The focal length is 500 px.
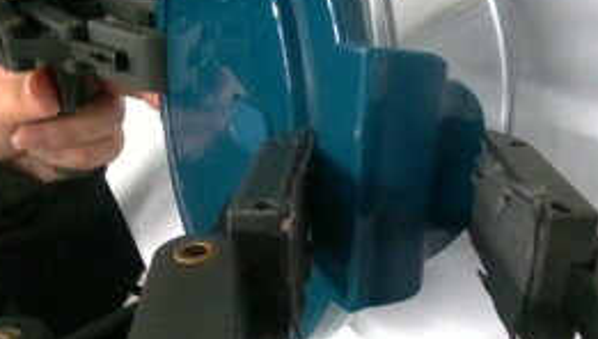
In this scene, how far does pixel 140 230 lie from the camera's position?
387 mm

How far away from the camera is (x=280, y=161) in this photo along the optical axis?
8.2 cm

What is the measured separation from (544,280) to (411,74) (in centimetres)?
3.8

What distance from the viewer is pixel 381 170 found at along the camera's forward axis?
0.084m

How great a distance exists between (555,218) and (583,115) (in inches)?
3.78

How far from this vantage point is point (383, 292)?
90 millimetres

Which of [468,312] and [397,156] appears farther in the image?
[468,312]

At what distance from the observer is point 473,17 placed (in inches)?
7.52

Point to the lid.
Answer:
[248,46]

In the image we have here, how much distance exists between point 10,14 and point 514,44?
0.680 feet

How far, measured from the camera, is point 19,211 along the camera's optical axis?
34.5 centimetres

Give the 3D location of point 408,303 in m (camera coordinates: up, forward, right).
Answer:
(-0.046, 0.171, 0.038)

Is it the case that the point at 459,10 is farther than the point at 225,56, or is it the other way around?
the point at 459,10

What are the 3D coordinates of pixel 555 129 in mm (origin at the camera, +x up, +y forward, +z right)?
(13, 150, 81)

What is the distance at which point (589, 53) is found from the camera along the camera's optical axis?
15.0cm

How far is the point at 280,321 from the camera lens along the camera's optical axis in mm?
69

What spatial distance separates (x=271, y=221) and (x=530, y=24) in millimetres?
148

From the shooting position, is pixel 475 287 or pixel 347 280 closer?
pixel 347 280
